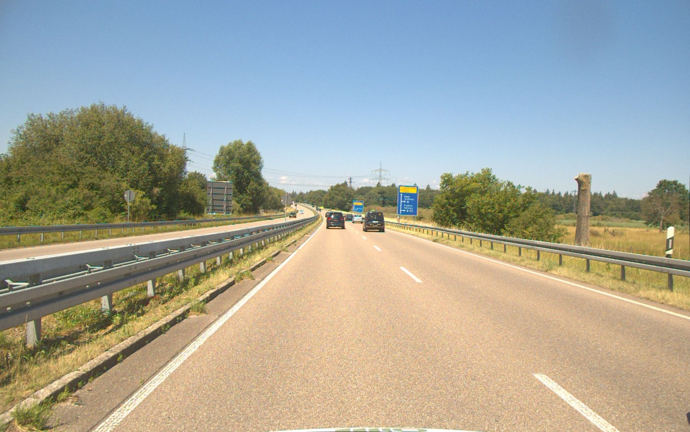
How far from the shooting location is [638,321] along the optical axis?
28.9ft

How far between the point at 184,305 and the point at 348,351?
3.48 m

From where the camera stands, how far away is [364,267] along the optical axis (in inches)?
680

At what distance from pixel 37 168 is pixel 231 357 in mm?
43567

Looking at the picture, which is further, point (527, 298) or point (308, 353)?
point (527, 298)

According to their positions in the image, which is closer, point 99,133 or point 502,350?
point 502,350

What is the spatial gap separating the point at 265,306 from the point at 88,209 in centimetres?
3814

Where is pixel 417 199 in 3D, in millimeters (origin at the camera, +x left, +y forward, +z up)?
(-8199, 71695, 1470)

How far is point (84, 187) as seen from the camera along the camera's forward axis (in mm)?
44763

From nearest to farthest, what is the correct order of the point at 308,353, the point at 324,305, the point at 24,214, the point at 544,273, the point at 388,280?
the point at 308,353
the point at 324,305
the point at 388,280
the point at 544,273
the point at 24,214

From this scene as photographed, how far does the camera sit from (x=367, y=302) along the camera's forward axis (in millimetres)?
10336

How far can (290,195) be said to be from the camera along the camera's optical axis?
3945 centimetres

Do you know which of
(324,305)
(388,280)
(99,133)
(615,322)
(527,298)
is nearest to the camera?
(615,322)

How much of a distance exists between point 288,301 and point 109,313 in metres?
3.24

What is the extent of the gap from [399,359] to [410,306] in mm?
3709

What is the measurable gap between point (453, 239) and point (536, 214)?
8.57 meters

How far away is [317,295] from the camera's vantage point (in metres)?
11.1

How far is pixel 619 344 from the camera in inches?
281

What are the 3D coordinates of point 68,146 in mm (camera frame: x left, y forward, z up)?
(23191, 47612, 5149)

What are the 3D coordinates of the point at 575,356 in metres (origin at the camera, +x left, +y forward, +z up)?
(-2.50, 6.46, -1.52)

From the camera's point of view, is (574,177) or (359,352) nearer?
(359,352)

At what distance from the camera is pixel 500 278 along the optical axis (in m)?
14.7

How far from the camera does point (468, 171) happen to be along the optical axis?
180 feet
